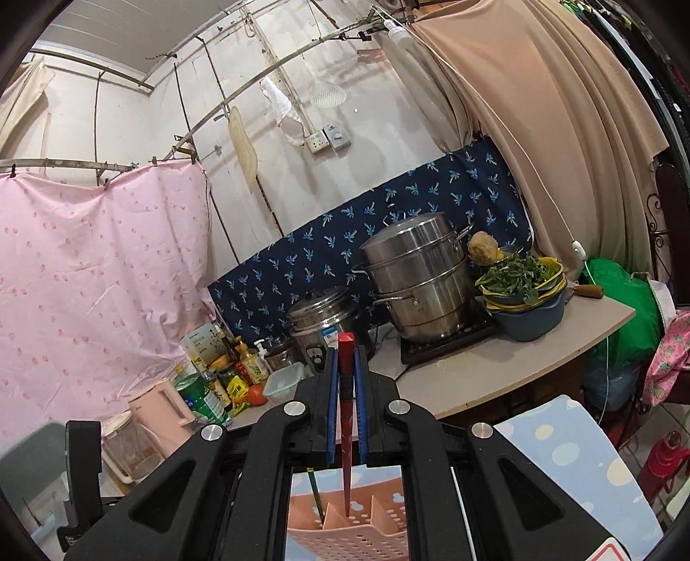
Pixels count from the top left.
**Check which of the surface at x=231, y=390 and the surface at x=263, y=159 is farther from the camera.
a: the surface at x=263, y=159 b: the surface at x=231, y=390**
a

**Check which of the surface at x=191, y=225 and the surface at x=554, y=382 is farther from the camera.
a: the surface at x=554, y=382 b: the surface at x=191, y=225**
b

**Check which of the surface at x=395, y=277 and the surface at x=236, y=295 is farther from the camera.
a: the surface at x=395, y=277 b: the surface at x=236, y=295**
b

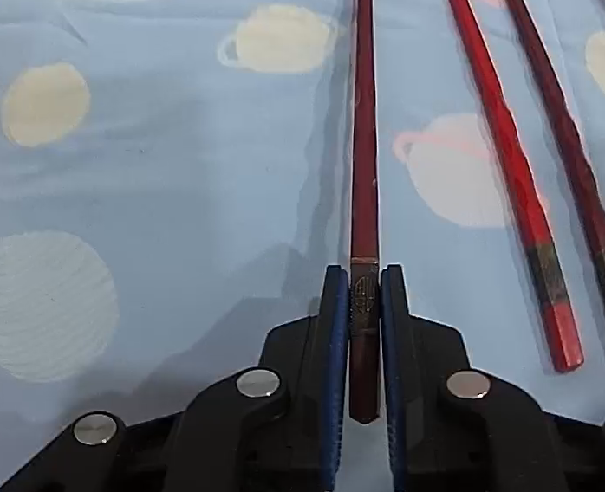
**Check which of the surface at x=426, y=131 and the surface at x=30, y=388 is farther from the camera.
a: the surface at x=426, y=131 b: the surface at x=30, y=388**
a

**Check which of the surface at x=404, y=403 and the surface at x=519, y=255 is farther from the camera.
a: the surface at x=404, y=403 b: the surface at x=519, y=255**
b

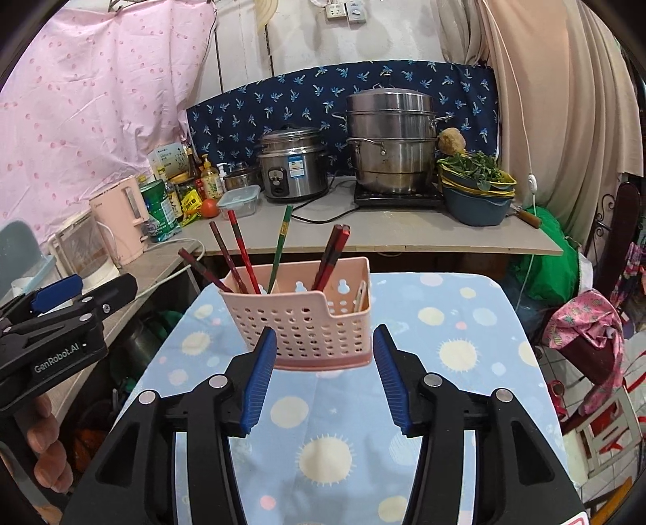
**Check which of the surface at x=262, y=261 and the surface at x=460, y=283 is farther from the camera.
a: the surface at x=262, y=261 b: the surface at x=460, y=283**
a

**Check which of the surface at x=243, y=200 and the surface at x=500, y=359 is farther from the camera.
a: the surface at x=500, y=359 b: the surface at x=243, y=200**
b

